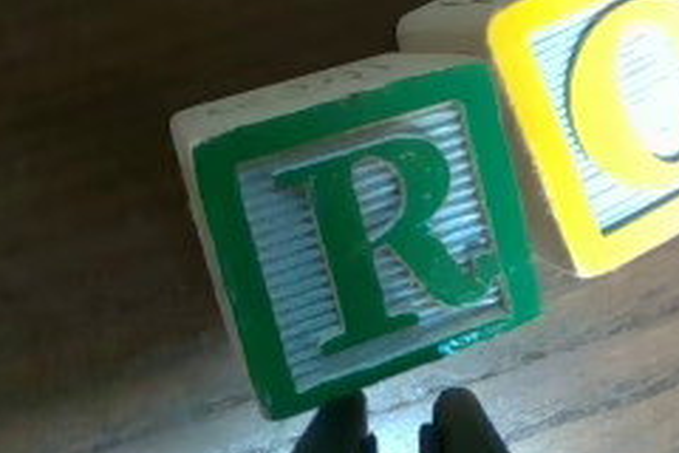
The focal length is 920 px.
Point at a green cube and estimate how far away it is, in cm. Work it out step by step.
Position in the image: (349, 174)
Opposite edges: (213, 269), (515, 186)
Size in pixels = sqrt((515 - 213)**2 + (269 - 186)**2) = 313 px
Physical size ~ 3.0 cm
Depth = focal length * physical size / size in pixels = 920 * 3.0 / 313 = 8.8 cm
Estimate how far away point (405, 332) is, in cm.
8.7
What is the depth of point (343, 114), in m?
0.084
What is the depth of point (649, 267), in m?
0.130
